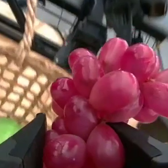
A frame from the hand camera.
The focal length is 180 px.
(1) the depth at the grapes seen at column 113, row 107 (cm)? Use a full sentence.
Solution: In camera coordinates, the grapes seen at column 113, row 107 has a depth of 8.0cm.
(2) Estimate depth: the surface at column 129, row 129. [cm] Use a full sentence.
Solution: Looking through the camera, the surface at column 129, row 129 is about 8.5cm away.
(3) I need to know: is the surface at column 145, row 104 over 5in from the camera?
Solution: No.
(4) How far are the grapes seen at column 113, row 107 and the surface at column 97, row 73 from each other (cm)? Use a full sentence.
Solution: The segment joining the grapes seen at column 113, row 107 and the surface at column 97, row 73 has a length of 1.9cm.
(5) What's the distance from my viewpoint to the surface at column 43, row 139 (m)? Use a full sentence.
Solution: Relative to the camera, the surface at column 43, row 139 sits at a depth of 0.085m.
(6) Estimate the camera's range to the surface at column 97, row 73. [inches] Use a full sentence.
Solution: The surface at column 97, row 73 has a depth from the camera of 3.5in.
